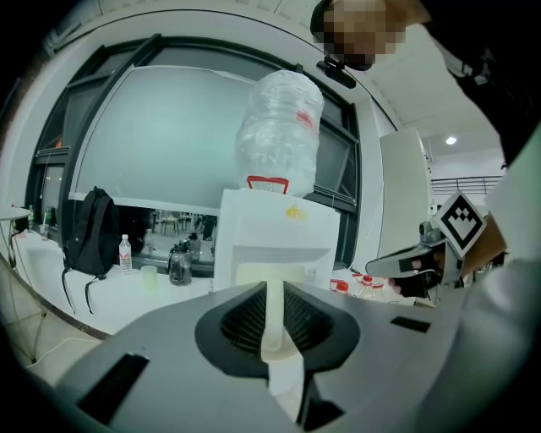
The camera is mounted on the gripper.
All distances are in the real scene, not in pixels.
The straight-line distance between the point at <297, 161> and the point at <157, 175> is 0.867 m.
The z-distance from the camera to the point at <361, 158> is 1.243 m.
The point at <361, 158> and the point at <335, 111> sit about 0.783 m from each other.
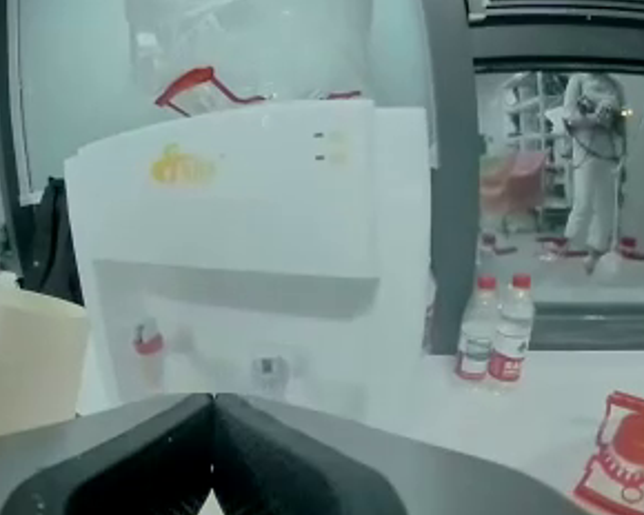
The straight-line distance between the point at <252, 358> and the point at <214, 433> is 0.197 m.
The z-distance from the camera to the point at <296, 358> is 0.274 m.
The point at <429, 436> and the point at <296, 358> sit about 0.402 m from each other.
